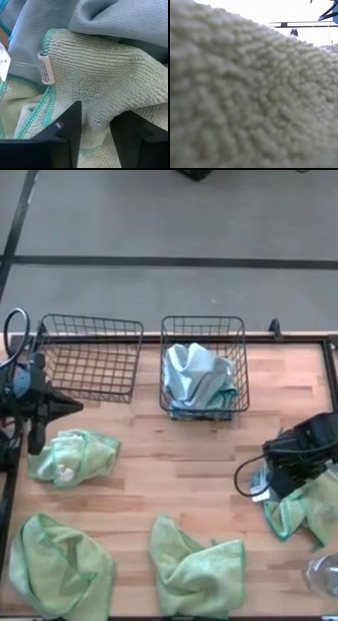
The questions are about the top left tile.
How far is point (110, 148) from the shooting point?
11.3 cm

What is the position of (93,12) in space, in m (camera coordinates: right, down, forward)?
(0.006, -0.041, 0.087)

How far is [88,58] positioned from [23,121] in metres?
0.09

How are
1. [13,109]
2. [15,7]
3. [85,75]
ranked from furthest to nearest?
[13,109] → [15,7] → [85,75]

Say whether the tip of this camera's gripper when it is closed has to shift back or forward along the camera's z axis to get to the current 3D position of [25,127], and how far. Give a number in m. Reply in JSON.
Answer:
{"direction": "forward", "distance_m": 0.025}

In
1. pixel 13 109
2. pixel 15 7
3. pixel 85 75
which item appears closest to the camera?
pixel 85 75

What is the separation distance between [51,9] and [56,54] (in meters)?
0.04

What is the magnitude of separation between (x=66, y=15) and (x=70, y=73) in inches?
1.77

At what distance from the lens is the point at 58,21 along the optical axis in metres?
0.11

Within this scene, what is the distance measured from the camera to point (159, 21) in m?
0.08

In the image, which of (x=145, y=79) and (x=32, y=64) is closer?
(x=145, y=79)

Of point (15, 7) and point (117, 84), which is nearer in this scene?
point (117, 84)

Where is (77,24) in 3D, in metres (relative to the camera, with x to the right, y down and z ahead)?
(-0.004, -0.034, 0.087)

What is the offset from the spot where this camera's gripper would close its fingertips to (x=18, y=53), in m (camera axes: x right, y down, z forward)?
(-0.063, -0.044, 0.014)

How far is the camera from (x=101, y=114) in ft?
0.30

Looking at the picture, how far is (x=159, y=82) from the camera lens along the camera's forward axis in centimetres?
8.0

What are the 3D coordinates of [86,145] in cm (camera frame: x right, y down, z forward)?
(0.2, 4.3, 10.7)

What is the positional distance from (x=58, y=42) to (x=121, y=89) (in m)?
0.05

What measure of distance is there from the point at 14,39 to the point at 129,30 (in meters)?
0.09

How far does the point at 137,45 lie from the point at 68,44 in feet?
0.14

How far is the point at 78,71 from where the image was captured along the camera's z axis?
0.10 m

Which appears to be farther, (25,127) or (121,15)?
(25,127)

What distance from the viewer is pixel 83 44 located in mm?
95

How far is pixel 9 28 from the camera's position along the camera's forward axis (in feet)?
0.45

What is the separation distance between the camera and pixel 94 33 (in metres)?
0.09

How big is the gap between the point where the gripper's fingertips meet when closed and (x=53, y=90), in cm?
3.8

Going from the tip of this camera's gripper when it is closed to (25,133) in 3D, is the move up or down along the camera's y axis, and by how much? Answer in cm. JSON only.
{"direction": "down", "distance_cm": 2.5}
